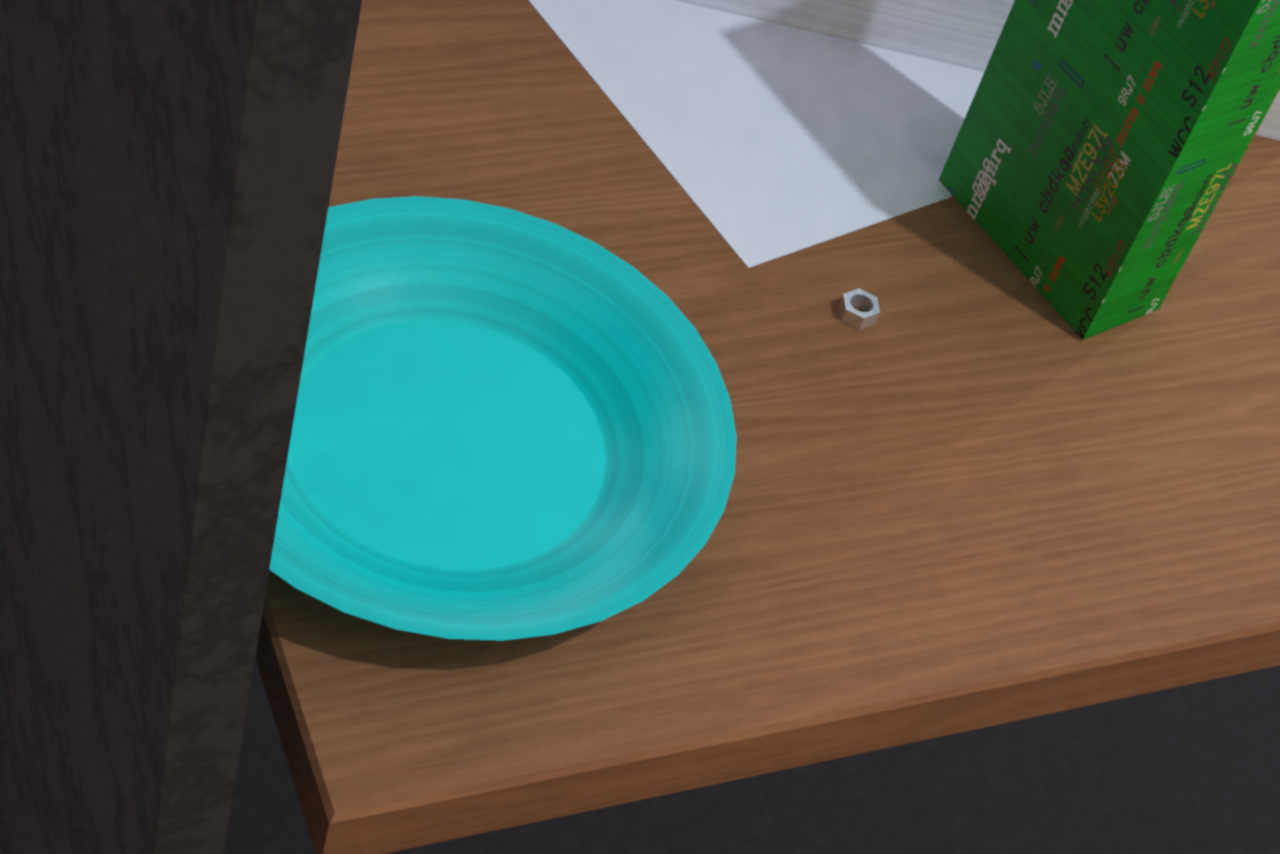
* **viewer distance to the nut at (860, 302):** 89.6 cm
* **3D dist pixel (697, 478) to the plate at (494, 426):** 7.1 cm
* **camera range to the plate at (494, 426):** 82.0 cm
